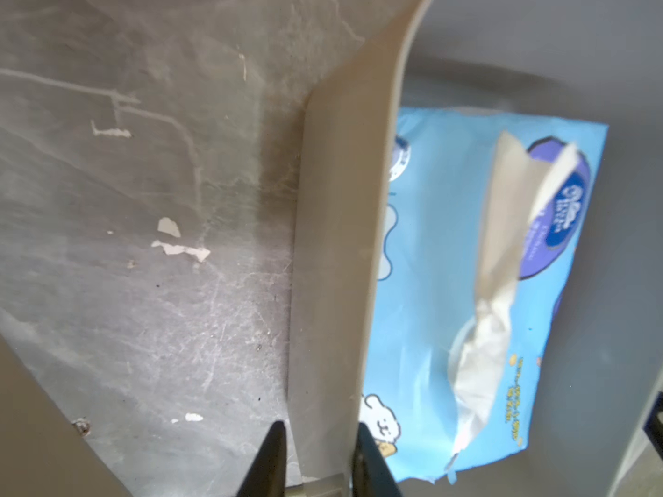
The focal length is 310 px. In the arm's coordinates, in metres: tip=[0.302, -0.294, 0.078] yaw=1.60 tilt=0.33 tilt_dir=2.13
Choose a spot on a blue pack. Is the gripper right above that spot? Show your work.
Blue pack: pixel (446, 292)
Spot straight below the gripper: (273, 324)
Offset right in the image ≈ 0.043 m
Offset up in the image ≈ 0.039 m
Image right, in the arm's axes = (cos(yaw), sin(yaw)) = (cos(1.60), sin(1.60)) = (-0.029, 1.000)
Image up, in the arm's axes = (-sin(yaw), cos(yaw)) = (-1.000, -0.029)
Move = offset right * image right + offset up * image up = 0.043 * (-0.029, 1.000) + 0.039 * (-1.000, -0.029) = (-0.040, 0.042) m
New position = tip + move = (0.302, -0.294) + (-0.040, 0.042) = (0.262, -0.252) m
Length of the move = sqrt((-0.040)^2 + 0.042^2) = 0.058 m
Lined up (within 0.02 m)? 0.058 >= 0.02, so no
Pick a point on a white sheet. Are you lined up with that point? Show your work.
White sheet: pixel (494, 282)
Spot straight below the gripper: (273, 324)
Offset right in the image ≈ 0.058 m
Offset up in the image ≈ 0.041 m
Image right, in the arm's axes = (cos(yaw), sin(yaw)) = (cos(1.60), sin(1.60)) = (-0.029, 1.000)
Image up, in the arm's axes = (-sin(yaw), cos(yaw)) = (-1.000, -0.029)
Move = offset right * image right + offset up * image up = 0.058 * (-0.029, 1.000) + 0.041 * (-1.000, -0.029) = (-0.043, 0.057) m
New position = tip + move = (0.302, -0.294) + (-0.043, 0.057) = (0.259, -0.237) m
Length of the move = sqrt((-0.043)^2 + 0.057^2) = 0.071 m
Lined up (within 0.02 m)? 0.071 >= 0.02, so no
